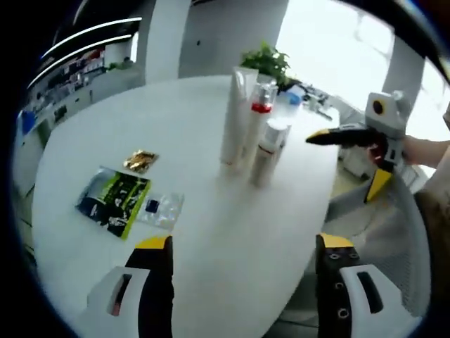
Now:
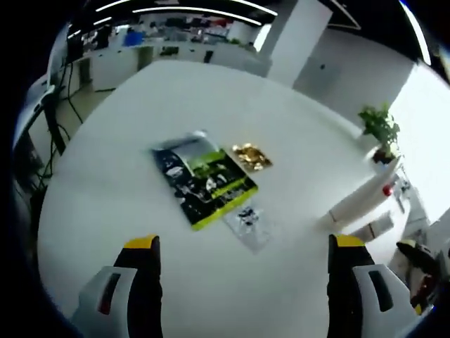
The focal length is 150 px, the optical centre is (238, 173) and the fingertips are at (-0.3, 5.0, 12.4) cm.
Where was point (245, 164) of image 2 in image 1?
[136, 170]
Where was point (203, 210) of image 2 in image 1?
[122, 223]
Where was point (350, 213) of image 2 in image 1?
[237, 148]
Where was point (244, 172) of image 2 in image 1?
[137, 176]
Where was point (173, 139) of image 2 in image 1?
[84, 187]
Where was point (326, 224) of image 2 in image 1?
[224, 170]
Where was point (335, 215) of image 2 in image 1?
[226, 159]
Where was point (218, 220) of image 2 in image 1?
[135, 223]
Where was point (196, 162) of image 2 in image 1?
[103, 192]
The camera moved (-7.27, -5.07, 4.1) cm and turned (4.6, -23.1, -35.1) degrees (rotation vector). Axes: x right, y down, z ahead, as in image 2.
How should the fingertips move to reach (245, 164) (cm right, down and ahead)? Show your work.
Same point in image 1: (136, 170)
Lens distortion: too large to triangulate
Estimated depth ≈ 26.0 cm
Right of the camera = (x − centre x) × depth ÷ focal length = (245 − 238) × 26.0 ÷ 150 = 1.2 cm
Down from the camera = (y − centre y) × depth ÷ focal length = (164 − 173) × 26.0 ÷ 150 = -1.6 cm
Offset = (right, down, depth) − fingertips = (1.2, -1.6, 26.0) − (-0.3, 5.0, 12.4) = (1.5, -6.6, 13.6) cm
Between the fingers? no
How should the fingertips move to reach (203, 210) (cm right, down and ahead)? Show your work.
Same point in image 1: (122, 223)
Lens distortion: too large to triangulate
Estimated depth ≈ 18.2 cm
Right of the camera ≈ -4.5 cm
Down from the camera ≈ 4.8 cm
Offset = (right, down, depth) − fingertips = (-4.5, 4.8, 18.2) − (-0.3, 5.0, 12.4) = (-4.2, -0.2, 5.8) cm
Between the fingers? no
